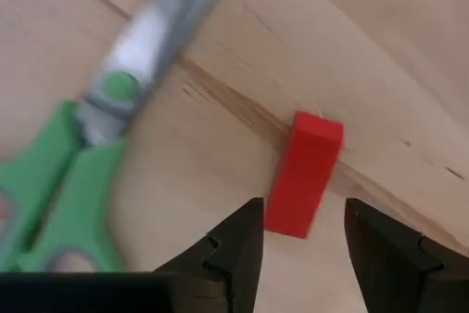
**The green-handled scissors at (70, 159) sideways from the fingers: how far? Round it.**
Left: 8 centimeters.

